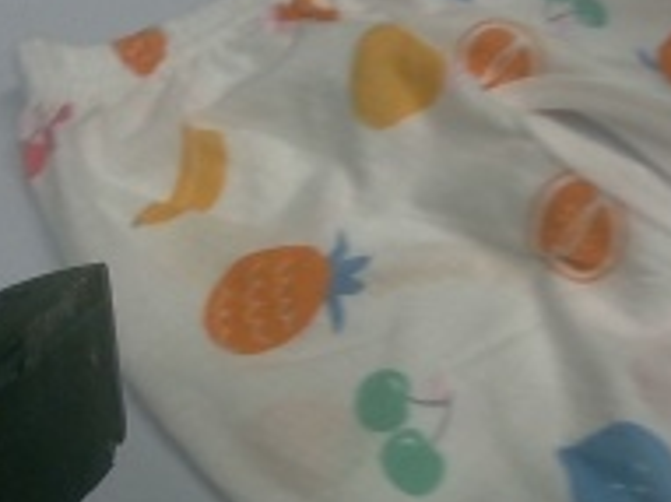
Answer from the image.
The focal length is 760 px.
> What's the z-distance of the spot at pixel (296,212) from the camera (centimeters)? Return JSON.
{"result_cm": 20.8}
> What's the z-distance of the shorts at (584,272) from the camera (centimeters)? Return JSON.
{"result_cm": 19.1}
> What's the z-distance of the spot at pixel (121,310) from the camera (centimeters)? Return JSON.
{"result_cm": 18.9}
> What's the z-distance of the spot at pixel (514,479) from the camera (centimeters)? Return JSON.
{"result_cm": 16.5}
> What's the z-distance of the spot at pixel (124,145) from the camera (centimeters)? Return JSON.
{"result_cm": 21.9}
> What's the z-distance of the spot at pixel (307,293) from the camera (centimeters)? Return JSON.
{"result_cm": 19.3}
